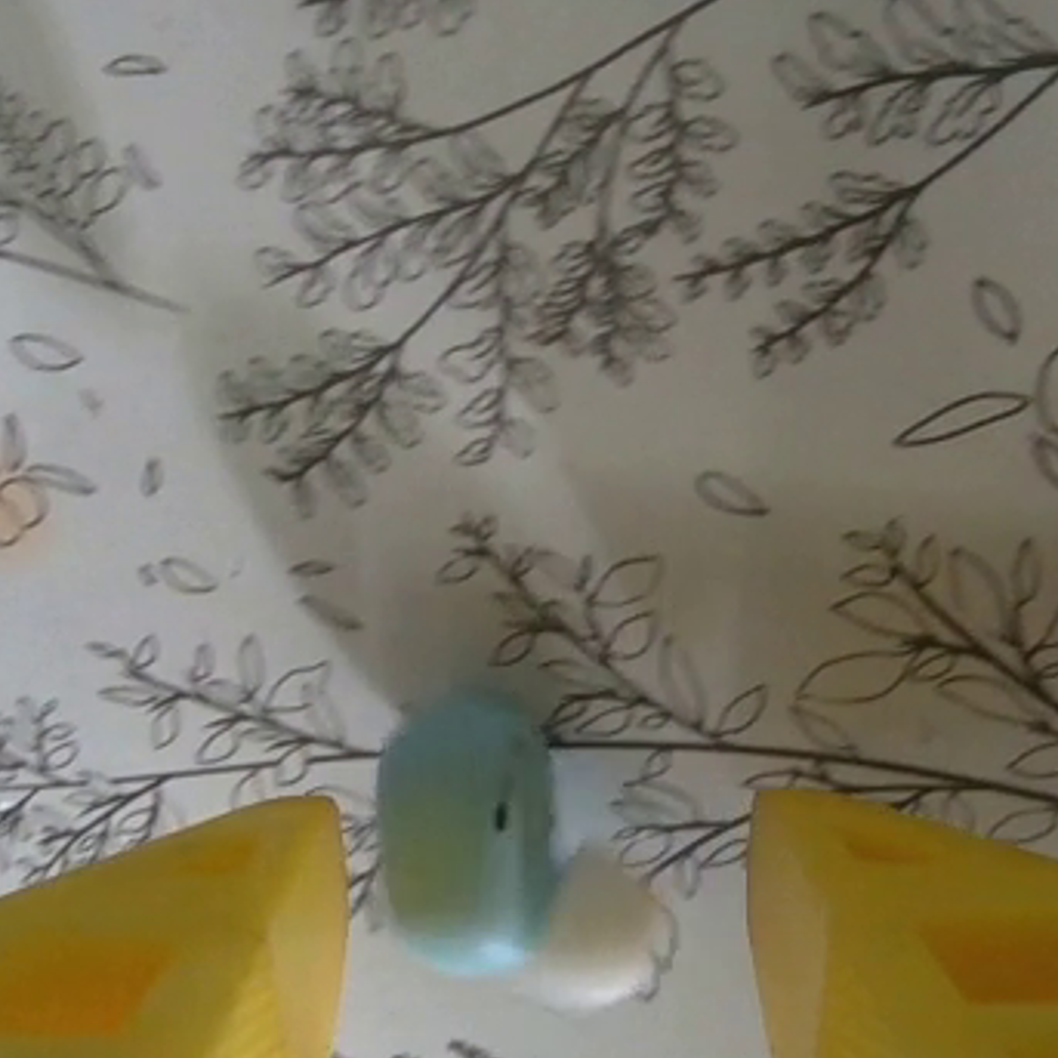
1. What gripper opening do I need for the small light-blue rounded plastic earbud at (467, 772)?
1.4 centimetres
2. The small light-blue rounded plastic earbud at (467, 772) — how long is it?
2.4 centimetres
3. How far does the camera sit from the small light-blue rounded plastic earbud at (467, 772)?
10.0 centimetres
